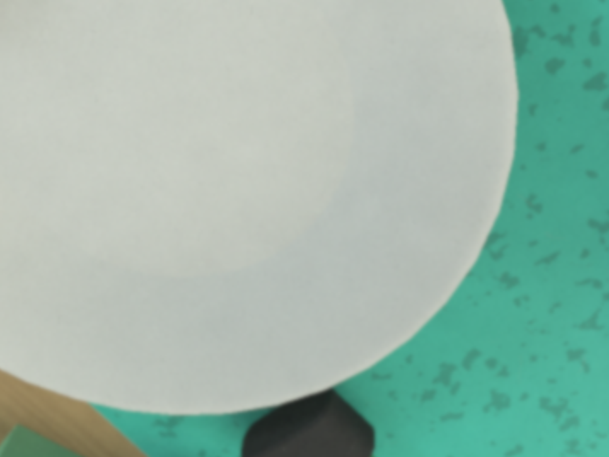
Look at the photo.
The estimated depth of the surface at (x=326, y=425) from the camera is 24.7 cm.
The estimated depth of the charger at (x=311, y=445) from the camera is 25.0 cm.
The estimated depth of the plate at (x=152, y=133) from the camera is 21.1 cm.
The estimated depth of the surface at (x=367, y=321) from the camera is 22.4 cm.
